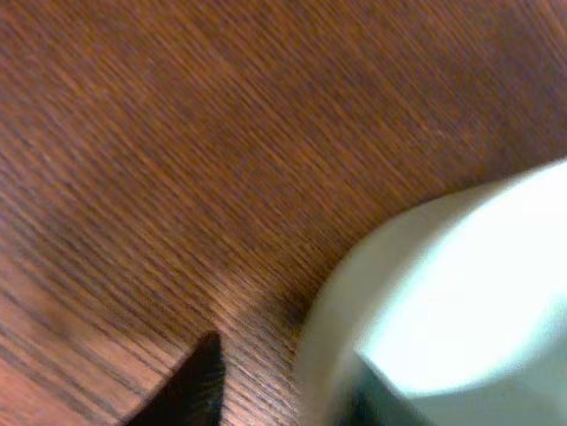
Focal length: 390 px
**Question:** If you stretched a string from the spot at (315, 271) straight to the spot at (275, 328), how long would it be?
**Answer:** 19 millimetres

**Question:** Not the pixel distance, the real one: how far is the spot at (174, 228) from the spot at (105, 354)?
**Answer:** 36 millimetres

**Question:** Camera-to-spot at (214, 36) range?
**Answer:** 97 millimetres

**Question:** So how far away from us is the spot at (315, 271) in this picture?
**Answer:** 107 millimetres

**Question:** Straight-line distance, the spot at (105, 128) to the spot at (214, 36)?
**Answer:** 36 millimetres

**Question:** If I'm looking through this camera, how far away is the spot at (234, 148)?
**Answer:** 100 millimetres

